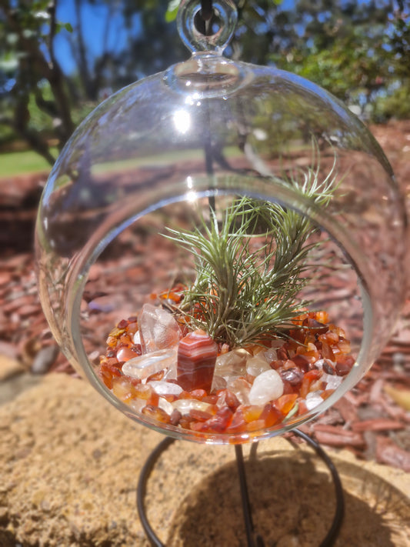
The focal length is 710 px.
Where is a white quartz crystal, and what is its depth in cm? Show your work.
Location: (149, 363)
Endpoints: (123, 372), (175, 355)
Span in the image = sqrt((175 - 123)^2 + (372 - 355)^2) = 55 px
True span ≈ 2.2 cm
Distance from the camera = focal length * true span / span in the image = 710 * 2.2 / 55 = 28.4 cm
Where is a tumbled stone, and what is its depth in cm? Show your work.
Location: (196, 361)
Endpoints: (194, 388), (198, 330)
Span in the image = sqrt((198 - 194)^2 + (388 - 330)^2) = 58 px
True span ≈ 2.2 cm
Distance from the camera = focal length * true span / span in the image = 710 * 2.2 / 58 = 26.9 cm
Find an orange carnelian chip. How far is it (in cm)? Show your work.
Location: (218, 421)
Endpoints: (197, 430), (231, 411)
Span in the image = sqrt((231 - 197)^2 + (430 - 411)^2) = 39 px
True span ≈ 1.4 cm
Distance from the camera = focal length * true span / span in the image = 710 * 1.4 / 39 = 25.5 cm
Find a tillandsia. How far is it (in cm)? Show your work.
Location: (253, 264)
Endpoints: (208, 333), (316, 147)
Span in the image = sqrt((316 - 208)^2 + (333 - 147)^2) = 215 px
True span ≈ 9.1 cm
Distance from the camera = focal length * true span / span in the image = 710 * 9.1 / 215 = 30.1 cm
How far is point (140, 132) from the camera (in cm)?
27.3
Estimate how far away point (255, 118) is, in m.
0.284
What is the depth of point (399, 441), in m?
0.394
